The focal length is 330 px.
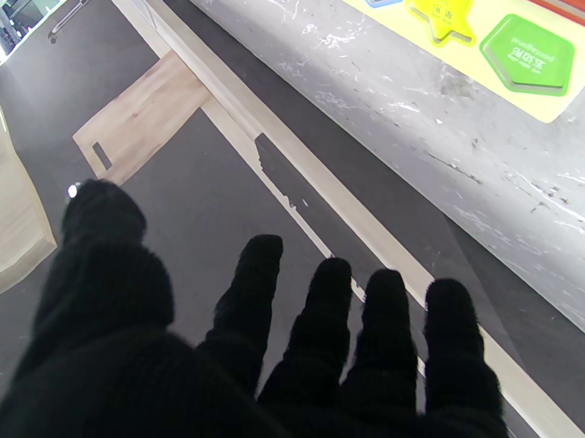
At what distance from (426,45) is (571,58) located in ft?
0.299

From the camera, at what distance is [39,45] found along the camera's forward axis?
78.4 centimetres

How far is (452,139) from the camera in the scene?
1.011ft

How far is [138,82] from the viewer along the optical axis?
2.337 feet

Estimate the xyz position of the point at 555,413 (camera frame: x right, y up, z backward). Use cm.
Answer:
(29.9, -22.4, -40.5)

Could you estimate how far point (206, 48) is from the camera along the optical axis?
68.4 centimetres

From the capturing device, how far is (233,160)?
0.612m

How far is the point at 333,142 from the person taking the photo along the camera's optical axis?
566 millimetres

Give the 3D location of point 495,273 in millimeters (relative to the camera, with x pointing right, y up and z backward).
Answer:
(262, -71, -455)

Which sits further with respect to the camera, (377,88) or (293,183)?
(293,183)

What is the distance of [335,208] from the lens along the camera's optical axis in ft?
1.772

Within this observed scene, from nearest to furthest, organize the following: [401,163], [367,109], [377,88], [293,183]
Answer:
[377,88], [367,109], [401,163], [293,183]

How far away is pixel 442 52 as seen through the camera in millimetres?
223

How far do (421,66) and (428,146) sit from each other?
0.380ft

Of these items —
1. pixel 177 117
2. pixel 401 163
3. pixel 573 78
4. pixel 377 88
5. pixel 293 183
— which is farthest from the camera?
pixel 177 117

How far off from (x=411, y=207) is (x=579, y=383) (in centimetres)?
27.6

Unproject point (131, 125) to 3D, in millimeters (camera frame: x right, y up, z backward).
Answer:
(-353, 206, -695)

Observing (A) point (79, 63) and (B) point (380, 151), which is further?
(A) point (79, 63)

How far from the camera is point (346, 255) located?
0.524m

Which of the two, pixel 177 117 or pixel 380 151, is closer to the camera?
pixel 380 151

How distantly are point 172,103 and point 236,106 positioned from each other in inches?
6.18

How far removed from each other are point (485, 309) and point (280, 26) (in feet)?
1.487

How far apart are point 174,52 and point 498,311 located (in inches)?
30.19
